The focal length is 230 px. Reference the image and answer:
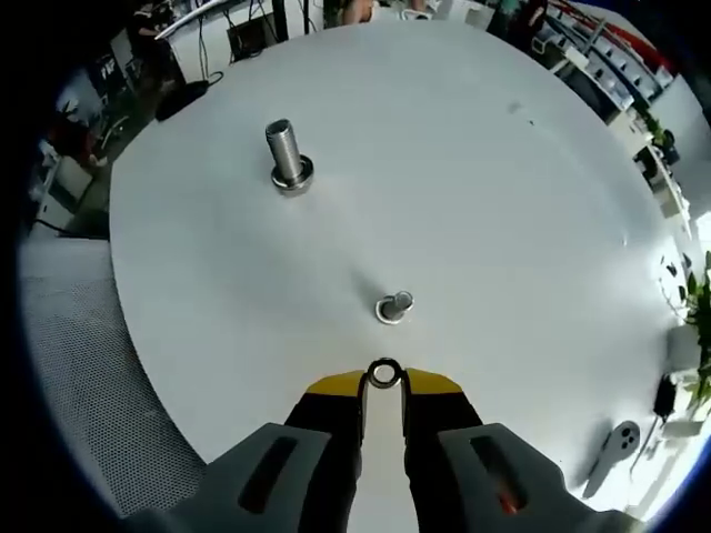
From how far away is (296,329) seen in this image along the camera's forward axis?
0.511ft

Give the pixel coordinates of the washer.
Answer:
(383,374)

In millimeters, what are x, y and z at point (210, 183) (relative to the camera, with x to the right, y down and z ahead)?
(-162, -84, 183)

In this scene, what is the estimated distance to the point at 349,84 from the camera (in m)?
0.24

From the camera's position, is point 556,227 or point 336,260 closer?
point 336,260

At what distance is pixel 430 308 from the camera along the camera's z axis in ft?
0.55

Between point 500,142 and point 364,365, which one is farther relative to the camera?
point 500,142

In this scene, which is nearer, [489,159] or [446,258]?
[446,258]

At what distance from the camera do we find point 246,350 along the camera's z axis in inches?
5.82

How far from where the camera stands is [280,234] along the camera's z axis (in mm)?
174

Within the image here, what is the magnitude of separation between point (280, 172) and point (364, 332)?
0.449 feet

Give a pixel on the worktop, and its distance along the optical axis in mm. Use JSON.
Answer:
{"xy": [501, 200], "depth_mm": 202}

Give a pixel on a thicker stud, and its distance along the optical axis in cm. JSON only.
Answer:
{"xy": [288, 152], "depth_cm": 14.3}

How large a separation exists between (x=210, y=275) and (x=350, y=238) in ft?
0.40

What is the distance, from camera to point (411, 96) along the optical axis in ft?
0.78

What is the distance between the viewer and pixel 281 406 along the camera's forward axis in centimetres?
13.9

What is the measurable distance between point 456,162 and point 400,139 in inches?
2.38

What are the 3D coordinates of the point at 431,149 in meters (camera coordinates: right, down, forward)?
(0.060, -0.120, 0.211)

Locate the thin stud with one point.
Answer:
(393,307)

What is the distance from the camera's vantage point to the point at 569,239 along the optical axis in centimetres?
20.1

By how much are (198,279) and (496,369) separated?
0.840ft
